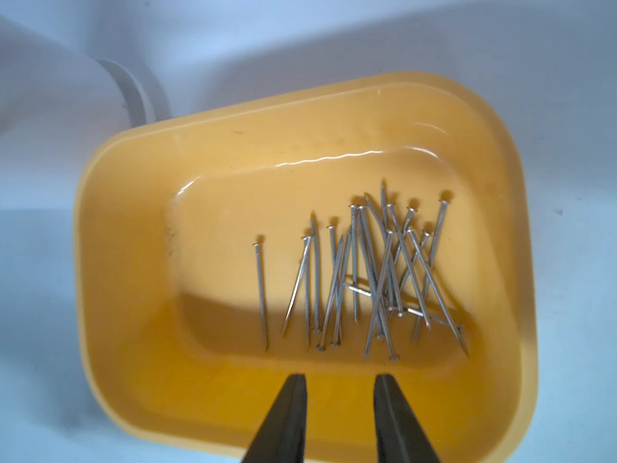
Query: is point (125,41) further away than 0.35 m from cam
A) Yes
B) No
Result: B
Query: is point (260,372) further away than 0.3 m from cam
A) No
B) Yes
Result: A
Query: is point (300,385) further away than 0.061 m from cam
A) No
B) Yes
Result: B
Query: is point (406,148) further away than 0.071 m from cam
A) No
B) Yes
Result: B
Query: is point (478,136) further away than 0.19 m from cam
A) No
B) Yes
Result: A
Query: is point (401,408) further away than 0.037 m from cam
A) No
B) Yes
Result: B
